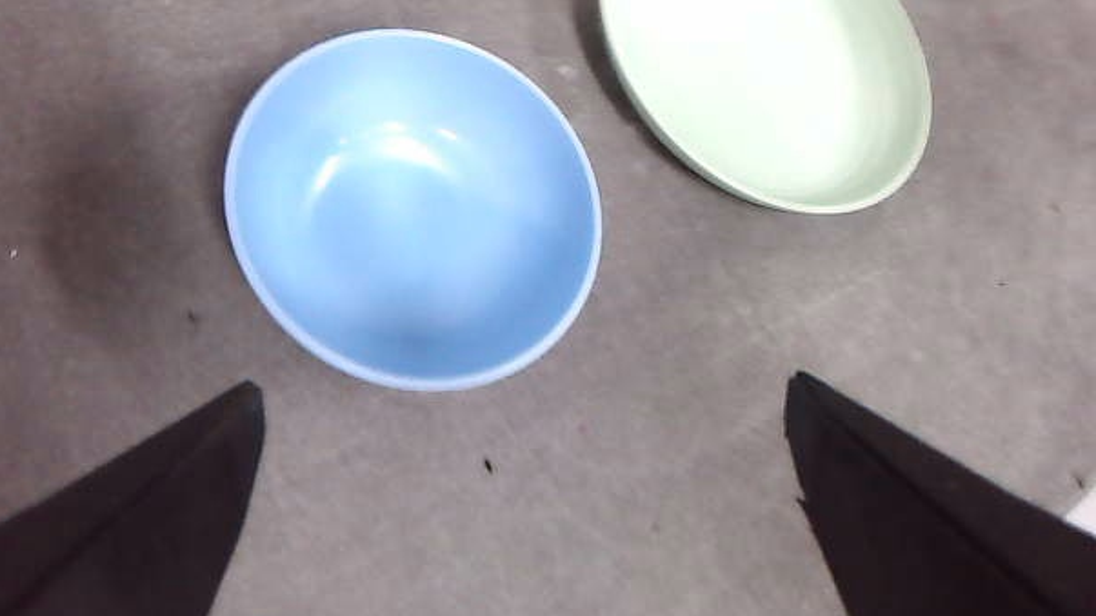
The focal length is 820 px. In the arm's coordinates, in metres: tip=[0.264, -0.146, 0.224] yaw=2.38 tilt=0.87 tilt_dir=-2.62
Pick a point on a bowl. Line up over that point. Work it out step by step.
Bowl: at (413, 209)
Where the gripper would land: (353, 532)
Gap right in the picture: about 0.011 m
Gap up in the picture: about 0.121 m
Picture right, in the arm's axes = (cos(yaw), sin(yaw)) = (cos(2.38), sin(2.38)) = (-0.724, 0.690)
Picture up, in the arm's axes = (-sin(yaw), cos(yaw)) = (-0.690, -0.724)
Move = gap right * picture right + gap up * picture up = 0.011 * (-0.724, 0.690) + 0.121 * (-0.690, -0.724) = (-0.091, -0.080) m
Target = tip + move = (0.264, -0.146) + (-0.091, -0.080) = (0.173, -0.226) m
Length of the move = sqrt((-0.091)^2 + (-0.080)^2) = 0.121 m
Lined up already (within 0.02 m)? 0.121 >= 0.02, so no
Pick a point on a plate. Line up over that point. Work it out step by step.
Plate: at (762, 42)
Where the gripper would land: (353, 532)
Gap right in the picture: about 0.200 m
Gap up in the picture: about 0.256 m
Picture right, in the arm's axes = (cos(yaw), sin(yaw)) = (cos(2.38), sin(2.38)) = (-0.724, 0.690)
Picture up, in the arm's axes = (-sin(yaw), cos(yaw)) = (-0.690, -0.724)
Move = gap right * picture right + gap up * picture up = 0.200 * (-0.724, 0.690) + 0.256 * (-0.690, -0.724) = (-0.321, -0.047) m
Target = tip + move = (0.264, -0.146) + (-0.321, -0.047) = (-0.057, -0.193) m
Length of the move = sqrt((-0.321)^2 + (-0.047)^2) = 0.324 m
Lined up already (within 0.02 m)? 0.324 >= 0.02, so no
